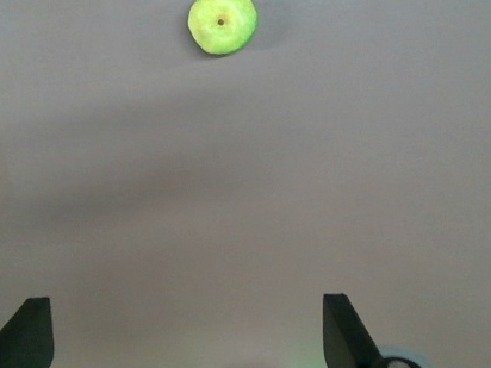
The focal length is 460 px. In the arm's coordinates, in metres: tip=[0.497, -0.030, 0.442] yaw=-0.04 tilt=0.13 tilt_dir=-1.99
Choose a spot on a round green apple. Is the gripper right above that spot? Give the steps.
Round green apple: at (222, 22)
Spot straight below the gripper: (223, 102)
Offset right in the picture ≈ 0.002 m
Offset up in the picture ≈ 0.101 m
Picture right, in the arm's axes = (cos(yaw), sin(yaw)) = (cos(-0.04), sin(-0.04)) = (0.999, -0.040)
Picture up, in the arm's axes = (-sin(yaw), cos(yaw)) = (0.040, 0.999)
Move = offset right × picture right + offset up × picture up = 0.002 × (0.999, -0.040) + 0.101 × (0.040, 0.999) = (0.006, 0.101) m
New position = tip + move = (0.497, -0.030) + (0.006, 0.101) = (0.503, 0.071) m
Length of the move = √(0.006² + 0.101²) = 0.101 m
Lined up (within 0.02 m)? 0.101 ≥ 0.02, so no
